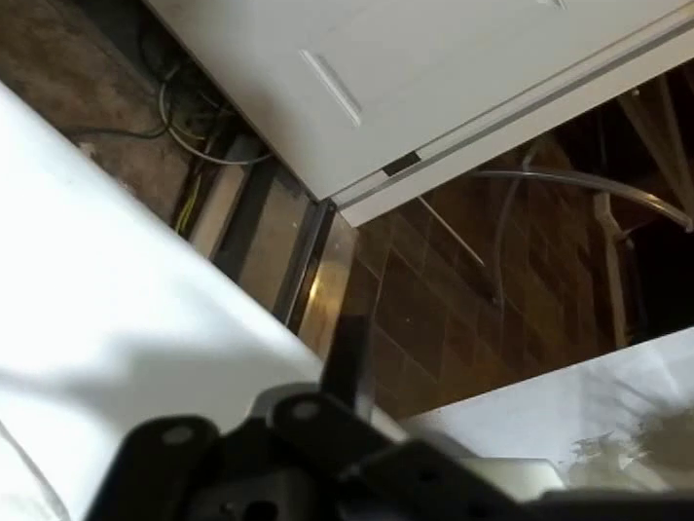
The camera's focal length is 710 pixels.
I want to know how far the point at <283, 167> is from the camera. 1.93 m
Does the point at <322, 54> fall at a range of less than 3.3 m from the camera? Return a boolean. true
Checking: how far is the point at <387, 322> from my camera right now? 2.09 m
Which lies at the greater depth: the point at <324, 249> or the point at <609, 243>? the point at <609, 243>
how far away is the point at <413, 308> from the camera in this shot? 2.21 m
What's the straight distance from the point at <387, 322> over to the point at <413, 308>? 0.16 m
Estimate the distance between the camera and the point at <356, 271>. 2.04 m
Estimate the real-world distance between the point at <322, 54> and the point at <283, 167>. 0.40 m
